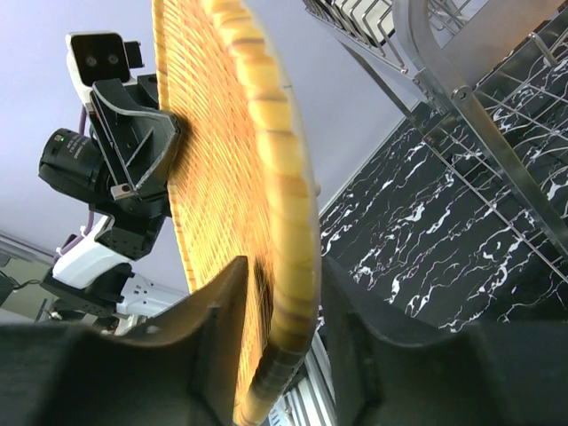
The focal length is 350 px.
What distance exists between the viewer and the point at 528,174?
19.8cm

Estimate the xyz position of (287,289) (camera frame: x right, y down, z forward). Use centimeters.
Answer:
(0.0, 1.8, 8.8)

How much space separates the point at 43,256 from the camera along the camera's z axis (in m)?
0.82

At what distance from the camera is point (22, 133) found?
2.313 ft

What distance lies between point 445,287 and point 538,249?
0.13 meters

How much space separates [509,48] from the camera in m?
0.17

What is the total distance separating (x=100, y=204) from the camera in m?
0.37

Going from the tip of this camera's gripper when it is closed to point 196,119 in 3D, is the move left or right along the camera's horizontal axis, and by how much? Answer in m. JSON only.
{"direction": "left", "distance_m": 0.050}

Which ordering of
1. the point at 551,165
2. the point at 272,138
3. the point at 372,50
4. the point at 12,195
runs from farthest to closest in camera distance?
the point at 12,195 → the point at 551,165 → the point at 372,50 → the point at 272,138

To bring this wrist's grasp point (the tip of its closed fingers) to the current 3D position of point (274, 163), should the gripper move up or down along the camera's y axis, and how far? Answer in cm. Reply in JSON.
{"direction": "up", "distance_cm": 3.2}

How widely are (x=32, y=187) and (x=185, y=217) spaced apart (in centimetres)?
70.9

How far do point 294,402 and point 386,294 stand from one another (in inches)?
10.15

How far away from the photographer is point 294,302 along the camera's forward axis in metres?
0.09

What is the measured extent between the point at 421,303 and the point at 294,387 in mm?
289

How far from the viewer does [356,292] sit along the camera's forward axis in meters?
0.10

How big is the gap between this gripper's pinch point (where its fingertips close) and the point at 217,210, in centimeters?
6.0

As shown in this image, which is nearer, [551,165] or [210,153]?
[210,153]

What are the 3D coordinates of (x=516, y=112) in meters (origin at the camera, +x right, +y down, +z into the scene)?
(0.374, -0.170, 0.560)

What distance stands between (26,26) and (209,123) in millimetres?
688

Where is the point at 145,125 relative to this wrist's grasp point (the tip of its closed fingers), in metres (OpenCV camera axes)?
(-0.098, -0.084, 0.096)

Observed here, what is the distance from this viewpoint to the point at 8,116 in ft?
2.25

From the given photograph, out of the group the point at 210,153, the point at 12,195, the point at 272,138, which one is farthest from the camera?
the point at 12,195

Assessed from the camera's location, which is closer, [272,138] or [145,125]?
[272,138]

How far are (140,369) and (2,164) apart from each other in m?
0.91

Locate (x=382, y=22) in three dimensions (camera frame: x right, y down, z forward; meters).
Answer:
(0.077, -0.156, 0.278)

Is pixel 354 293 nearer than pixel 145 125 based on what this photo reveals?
Yes

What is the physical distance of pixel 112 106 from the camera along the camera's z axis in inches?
10.18
